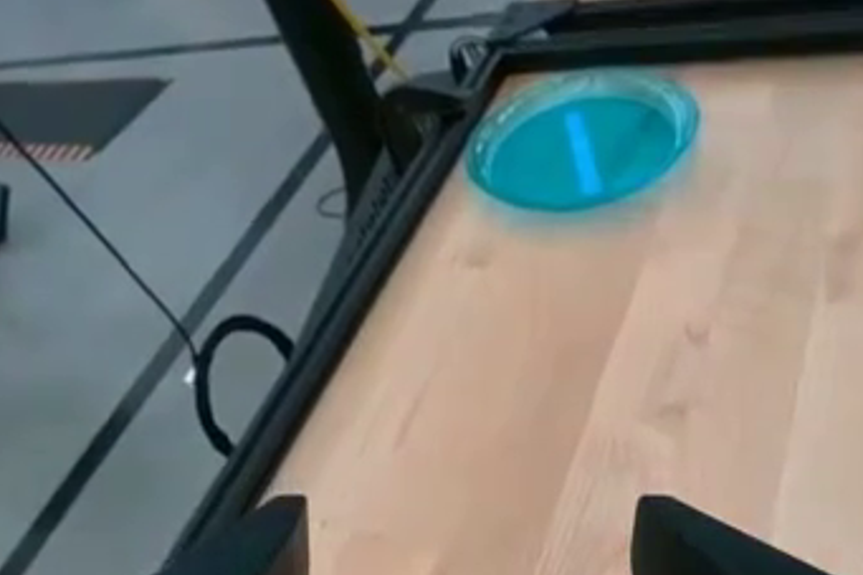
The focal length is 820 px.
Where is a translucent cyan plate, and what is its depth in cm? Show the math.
Pixel: (590, 132)
Endpoints: (471, 141), (689, 141)
Span in the image = 689 - 471 = 218 px
True span ~ 15.2 cm
Depth = focal length * true span / span in the image = 820 * 15.2 / 218 = 57.2 cm
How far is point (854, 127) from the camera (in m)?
0.499
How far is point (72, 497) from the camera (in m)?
1.795
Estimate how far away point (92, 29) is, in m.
3.686
